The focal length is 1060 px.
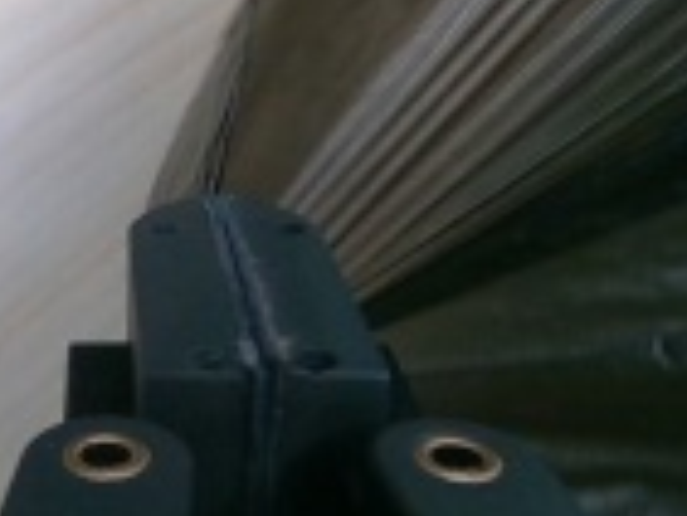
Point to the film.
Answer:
(650, 70)

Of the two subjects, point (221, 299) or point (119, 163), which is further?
point (119, 163)

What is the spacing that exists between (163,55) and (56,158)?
5.2cm

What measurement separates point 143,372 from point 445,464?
2.3 centimetres

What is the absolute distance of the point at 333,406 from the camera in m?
0.08

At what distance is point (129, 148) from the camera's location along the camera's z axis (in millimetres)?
276

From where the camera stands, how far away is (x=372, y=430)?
0.09 meters

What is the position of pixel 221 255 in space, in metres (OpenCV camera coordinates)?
(-0.013, 0.000, 0.108)

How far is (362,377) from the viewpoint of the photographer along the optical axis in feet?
0.28

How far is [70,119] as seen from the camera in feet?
0.90

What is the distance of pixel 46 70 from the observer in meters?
0.28

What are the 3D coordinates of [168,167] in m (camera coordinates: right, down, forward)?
(-0.047, -0.024, 0.277)

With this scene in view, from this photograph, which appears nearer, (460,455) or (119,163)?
(460,455)

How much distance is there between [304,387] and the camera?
83 mm

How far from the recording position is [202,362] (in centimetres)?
8.4

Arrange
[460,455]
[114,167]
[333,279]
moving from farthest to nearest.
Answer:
[114,167] → [333,279] → [460,455]

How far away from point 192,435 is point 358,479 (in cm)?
1.3

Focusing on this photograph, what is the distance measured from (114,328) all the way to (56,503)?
0.18m
